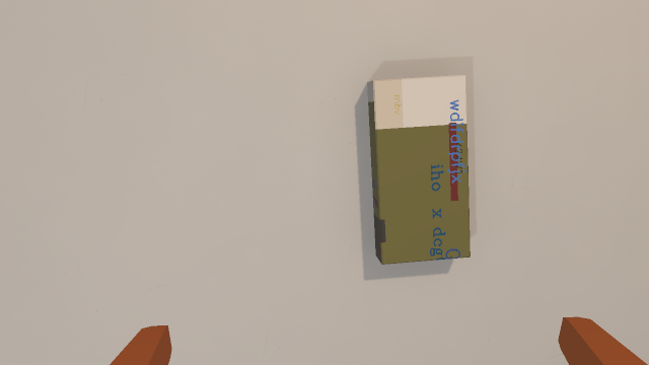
1. distance from camera to the box located at (420, 168)? A rough figure will do.
32 centimeters
2. Let me check the distance from pixel (316, 343) to the box located at (420, 168). A rough figure will do.
14 centimeters
3. Say the depth of pixel (316, 343). A rough figure will do.
36 centimeters
4. How far from the camera would you say pixel (219, 95) is? A rough figure will do.
33 centimeters
